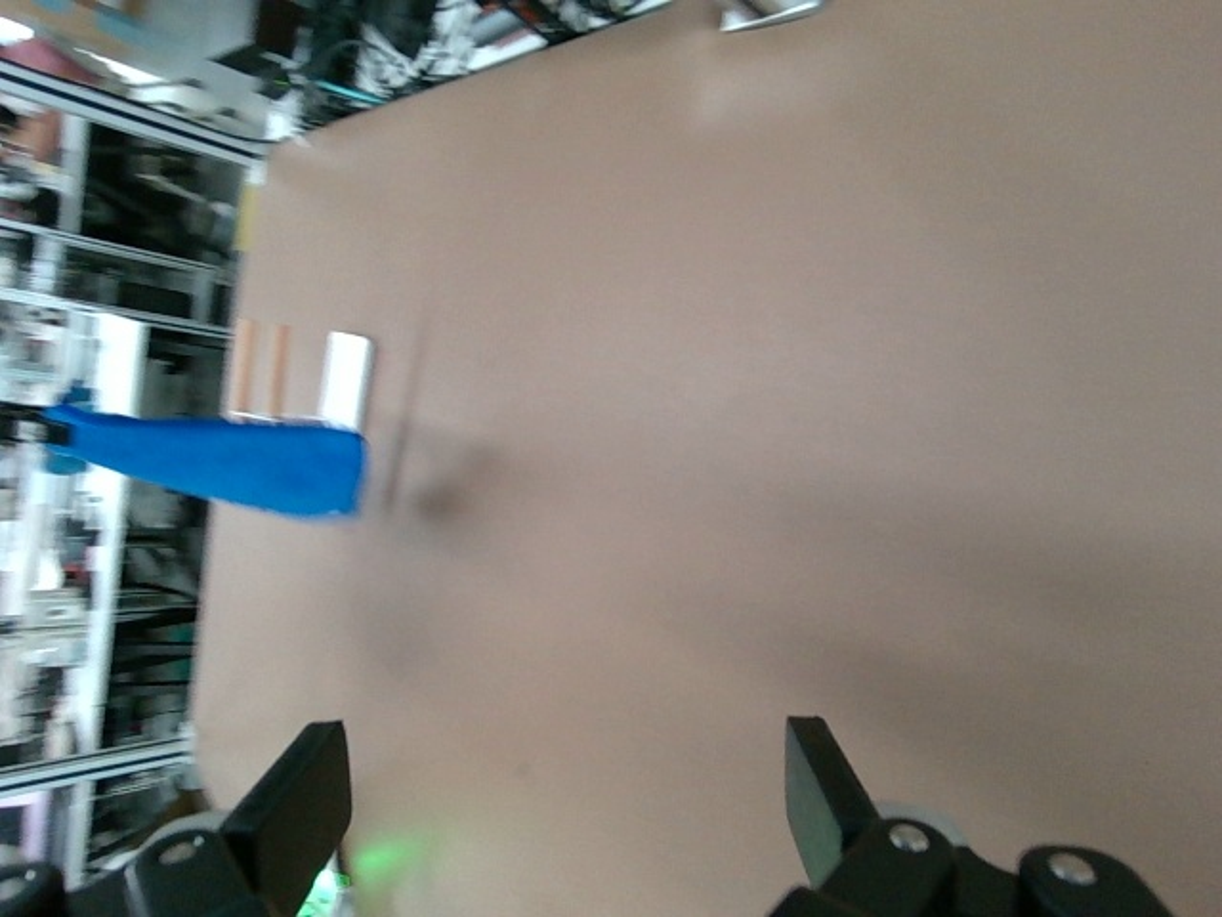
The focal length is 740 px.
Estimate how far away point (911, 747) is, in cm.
42.2
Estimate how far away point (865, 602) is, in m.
0.450
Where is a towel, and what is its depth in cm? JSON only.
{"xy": [210, 465], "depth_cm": 68.9}
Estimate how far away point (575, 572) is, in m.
0.647
